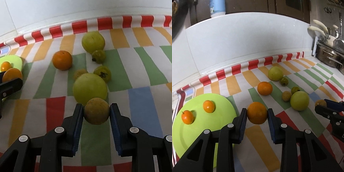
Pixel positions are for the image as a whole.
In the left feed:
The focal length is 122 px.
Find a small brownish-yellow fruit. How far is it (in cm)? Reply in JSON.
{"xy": [96, 111], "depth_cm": 10.8}
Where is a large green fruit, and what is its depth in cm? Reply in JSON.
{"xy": [90, 88], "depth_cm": 15.6}
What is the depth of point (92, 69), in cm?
23.5
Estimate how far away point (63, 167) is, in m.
0.116
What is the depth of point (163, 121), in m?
0.145
